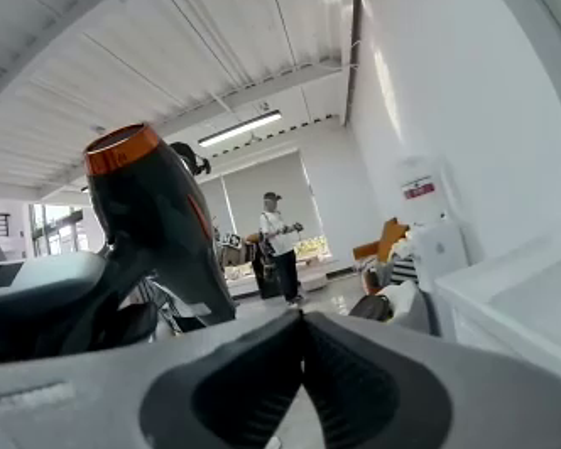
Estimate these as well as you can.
How far is the point at (306, 36) away from the point at (114, 146) (mm)? Reply in plain English.
Answer: 2749mm or so.
What's the straight distance from the point at (78, 329) over to the point at (108, 24) (mm)? Reply in plain English.
Answer: About 2344mm, straight-line.
Based on this photo, what's the distance between the point at (98, 0) and the point at (164, 228) (mm)? Reply in plain English.
Answer: Around 1940mm.
Depth estimate for the point at (78, 329), please. Answer in mm. Reply in plain English.
Answer: The depth is 117mm.
